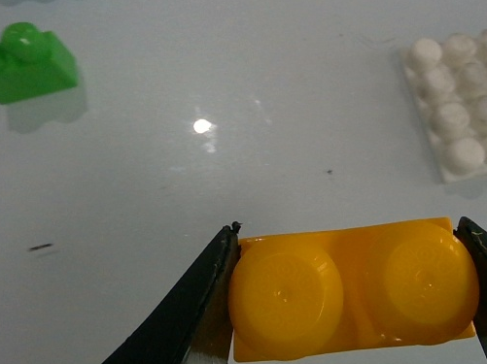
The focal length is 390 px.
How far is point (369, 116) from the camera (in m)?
0.33
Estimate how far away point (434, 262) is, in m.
0.08
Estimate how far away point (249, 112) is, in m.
0.33
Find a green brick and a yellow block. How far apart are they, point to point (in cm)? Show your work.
Green brick: at (31, 65), depth ≈ 29.3 cm
Yellow block: at (396, 283), depth ≈ 8.3 cm
Difference in the image plane ≈ 24.2 cm
Depth difference = 29.3 − 8.3 = 21.0 cm
Straight-line distance = √(difference in the image plane² + depth difference²) = √(24.2² + 21.0²) = 32.0 cm
